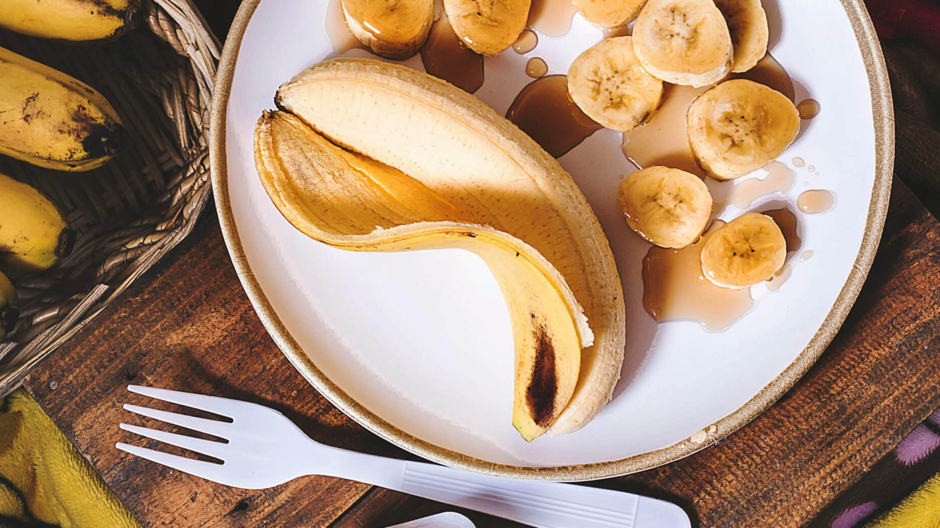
What is the distance between the camera and the point at (66, 307)?
=> approx. 28.5 cm
What's the z-distance of the sliced banana round near (389, 2) from the camera?
=> approx. 27.8 cm
what depth is the fork handle at
=> approx. 29.9 cm
Along the viewing direction, how far away is the banana peel?
=> approx. 27.5 cm
depth from camera for the white plastic fork
=> approx. 30.3 cm
